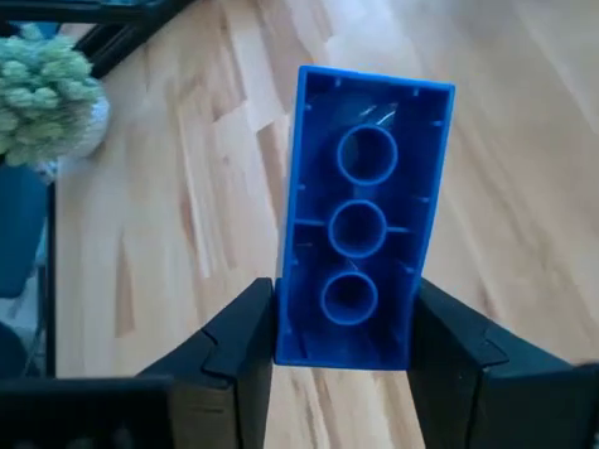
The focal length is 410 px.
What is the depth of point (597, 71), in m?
0.246
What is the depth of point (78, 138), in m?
0.456
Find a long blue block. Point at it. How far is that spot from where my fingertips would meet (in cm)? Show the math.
Where the fingertips would meet: pixel (335, 293), depth ~ 10.9 cm
Long blue block: pixel (372, 119), depth ~ 9.0 cm
Ahead = object depth - fingertip depth = 9.0 - 10.9 = -1.9 cm
Right of the fingertips ~ 0.6 cm
Down from the fingertips ~ -4.1 cm
Total distance = sqrt(ahead**2 + right**2 + down**2) = sqrt((-1.9)**2 + 0.6**2 + (-4.1)**2) = 4.6 cm
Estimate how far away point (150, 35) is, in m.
0.508
